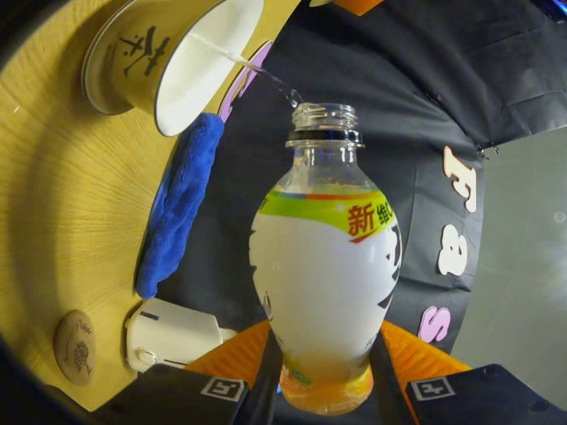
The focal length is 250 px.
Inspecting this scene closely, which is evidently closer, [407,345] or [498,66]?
[407,345]

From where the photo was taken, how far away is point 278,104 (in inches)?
30.25

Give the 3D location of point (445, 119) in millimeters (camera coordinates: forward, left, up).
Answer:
(1106, -912, 624)

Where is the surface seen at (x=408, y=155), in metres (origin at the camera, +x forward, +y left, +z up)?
(1.005, -0.565, 0.302)

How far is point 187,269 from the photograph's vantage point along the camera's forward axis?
1.977 ft

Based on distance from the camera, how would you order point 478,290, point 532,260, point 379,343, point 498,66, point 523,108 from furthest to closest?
point 478,290, point 532,260, point 523,108, point 498,66, point 379,343

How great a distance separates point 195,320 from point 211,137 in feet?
1.15

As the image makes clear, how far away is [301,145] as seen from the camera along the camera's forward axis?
85 millimetres

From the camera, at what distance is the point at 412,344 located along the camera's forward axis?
87 mm

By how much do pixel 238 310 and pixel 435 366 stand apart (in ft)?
2.06

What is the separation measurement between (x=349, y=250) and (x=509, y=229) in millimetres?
2032

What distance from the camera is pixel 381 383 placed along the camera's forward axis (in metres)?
0.07

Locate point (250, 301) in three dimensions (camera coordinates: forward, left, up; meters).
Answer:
(0.639, 0.099, -0.277)

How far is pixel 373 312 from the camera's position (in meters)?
0.08

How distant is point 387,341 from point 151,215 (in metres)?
0.36

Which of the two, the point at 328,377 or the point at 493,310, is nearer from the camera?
the point at 328,377

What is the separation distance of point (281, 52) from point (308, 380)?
3.749ft

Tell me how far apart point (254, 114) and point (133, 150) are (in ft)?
2.00

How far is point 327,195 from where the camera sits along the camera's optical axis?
0.07 meters

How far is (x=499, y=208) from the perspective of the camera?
1.37 m

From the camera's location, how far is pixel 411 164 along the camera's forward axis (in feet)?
3.28

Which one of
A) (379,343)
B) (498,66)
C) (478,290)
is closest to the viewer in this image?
(379,343)

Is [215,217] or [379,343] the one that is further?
[215,217]
